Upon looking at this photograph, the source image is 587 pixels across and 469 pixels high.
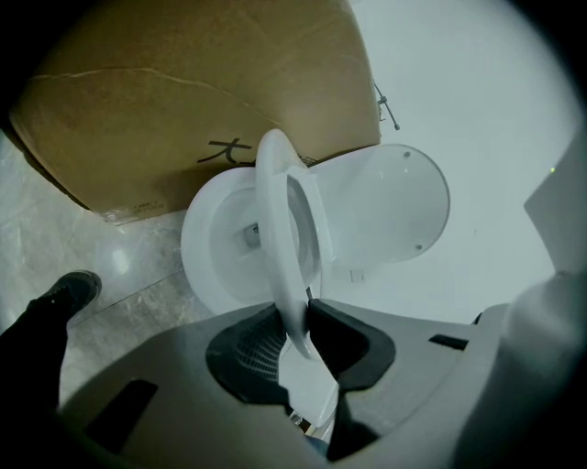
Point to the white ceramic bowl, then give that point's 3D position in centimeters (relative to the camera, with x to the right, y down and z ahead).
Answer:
(204, 253), at (-14.3, 3.0, 19.5)

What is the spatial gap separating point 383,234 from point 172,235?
0.739 meters

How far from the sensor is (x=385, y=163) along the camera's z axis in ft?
1.066

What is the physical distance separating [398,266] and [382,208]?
1.334 ft

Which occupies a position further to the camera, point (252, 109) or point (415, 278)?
point (415, 278)

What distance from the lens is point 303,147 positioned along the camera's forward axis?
272 millimetres

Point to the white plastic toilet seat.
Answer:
(274, 229)

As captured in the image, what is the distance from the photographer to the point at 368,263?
1.450 feet

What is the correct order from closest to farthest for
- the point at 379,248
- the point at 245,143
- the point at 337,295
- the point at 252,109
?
the point at 252,109 < the point at 245,143 < the point at 379,248 < the point at 337,295

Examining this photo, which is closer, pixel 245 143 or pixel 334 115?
pixel 334 115

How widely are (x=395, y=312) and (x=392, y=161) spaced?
2.669 ft

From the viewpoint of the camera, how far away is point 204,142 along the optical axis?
0.500 feet

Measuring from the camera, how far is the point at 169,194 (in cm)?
26.6

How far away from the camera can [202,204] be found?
0.193 m

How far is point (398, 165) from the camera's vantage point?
310 millimetres

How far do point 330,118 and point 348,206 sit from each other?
28.4 cm

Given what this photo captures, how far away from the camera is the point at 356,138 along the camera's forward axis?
0.271 metres

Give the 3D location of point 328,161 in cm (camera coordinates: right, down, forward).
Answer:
(10.5, -22.3, 39.0)

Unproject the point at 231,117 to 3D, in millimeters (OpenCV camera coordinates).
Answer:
(-74, -137, 126)
